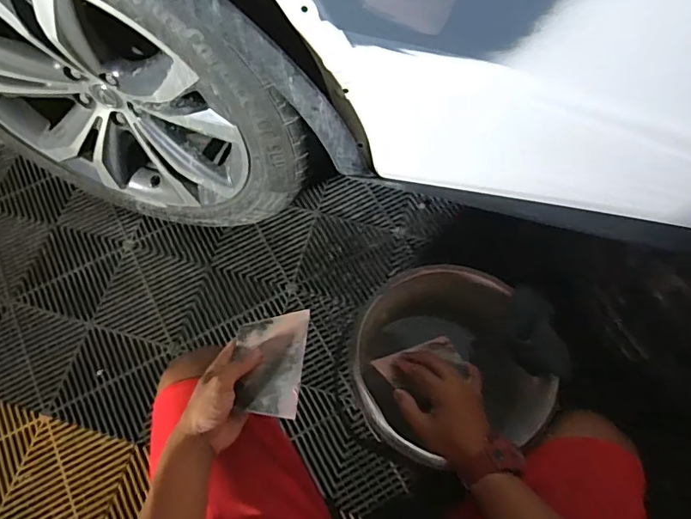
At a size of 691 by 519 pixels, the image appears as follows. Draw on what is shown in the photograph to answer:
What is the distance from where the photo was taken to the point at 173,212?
1.106 m

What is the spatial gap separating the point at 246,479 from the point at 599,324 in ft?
2.374

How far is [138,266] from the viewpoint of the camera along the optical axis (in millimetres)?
1122

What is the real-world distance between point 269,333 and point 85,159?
63.7cm

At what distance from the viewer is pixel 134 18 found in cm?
60.4

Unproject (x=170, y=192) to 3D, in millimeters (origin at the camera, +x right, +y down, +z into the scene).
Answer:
(-384, -147, 1073)

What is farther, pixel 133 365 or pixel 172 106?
pixel 133 365

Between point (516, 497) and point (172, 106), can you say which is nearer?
point (516, 497)

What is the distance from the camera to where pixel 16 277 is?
3.661 feet

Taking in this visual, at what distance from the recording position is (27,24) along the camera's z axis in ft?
2.209

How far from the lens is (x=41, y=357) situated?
1039mm

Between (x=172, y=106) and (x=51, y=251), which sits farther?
(x=51, y=251)

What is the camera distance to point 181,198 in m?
1.047

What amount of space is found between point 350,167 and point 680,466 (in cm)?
84.8

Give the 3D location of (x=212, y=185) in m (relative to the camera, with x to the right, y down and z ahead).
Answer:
(-0.258, -0.144, 0.953)

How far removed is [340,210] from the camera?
119.8cm

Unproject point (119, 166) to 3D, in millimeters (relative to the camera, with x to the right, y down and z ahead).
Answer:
(-471, -194, 1017)

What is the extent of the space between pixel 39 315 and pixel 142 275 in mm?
235

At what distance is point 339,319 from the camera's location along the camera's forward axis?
3.514ft

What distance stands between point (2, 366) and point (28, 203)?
40.5 cm

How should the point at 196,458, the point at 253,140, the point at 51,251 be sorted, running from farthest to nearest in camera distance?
the point at 51,251, the point at 253,140, the point at 196,458

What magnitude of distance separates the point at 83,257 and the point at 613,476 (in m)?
1.105

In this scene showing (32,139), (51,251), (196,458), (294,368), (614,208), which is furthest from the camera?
(51,251)
